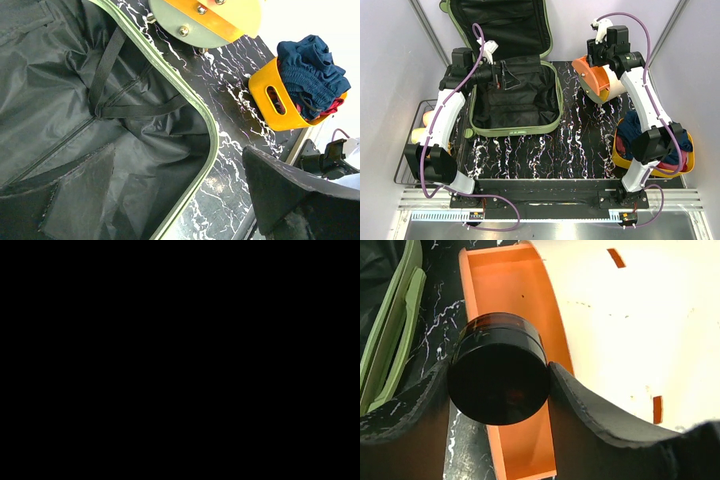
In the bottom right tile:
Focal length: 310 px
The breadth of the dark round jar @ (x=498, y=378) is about 4.1 cm.
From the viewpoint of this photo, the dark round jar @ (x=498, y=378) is 13.1 cm away.
